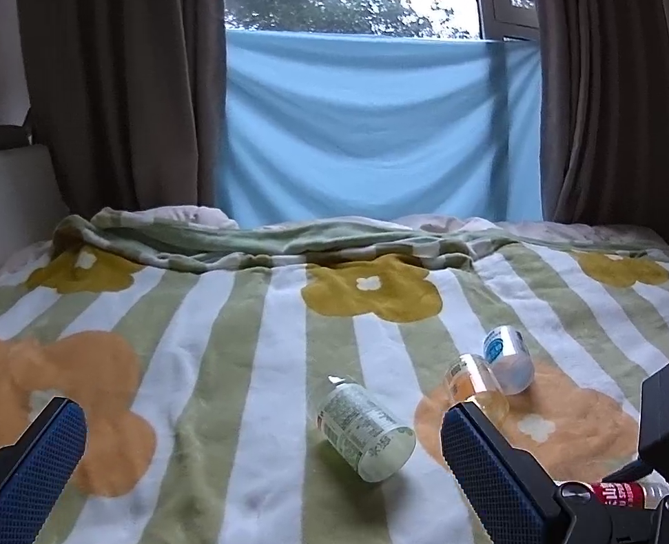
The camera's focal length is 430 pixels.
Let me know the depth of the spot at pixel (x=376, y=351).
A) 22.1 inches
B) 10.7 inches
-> A)
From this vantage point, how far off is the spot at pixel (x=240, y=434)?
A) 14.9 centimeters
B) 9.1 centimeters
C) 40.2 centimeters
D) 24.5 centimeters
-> C)
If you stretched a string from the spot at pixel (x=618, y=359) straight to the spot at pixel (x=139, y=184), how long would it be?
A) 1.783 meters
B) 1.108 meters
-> B)
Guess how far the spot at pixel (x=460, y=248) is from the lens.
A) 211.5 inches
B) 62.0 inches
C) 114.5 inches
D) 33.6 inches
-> D)
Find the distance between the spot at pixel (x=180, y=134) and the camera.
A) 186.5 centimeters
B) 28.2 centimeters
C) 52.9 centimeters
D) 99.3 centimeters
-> D)
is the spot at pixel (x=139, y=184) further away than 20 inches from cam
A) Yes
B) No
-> A)
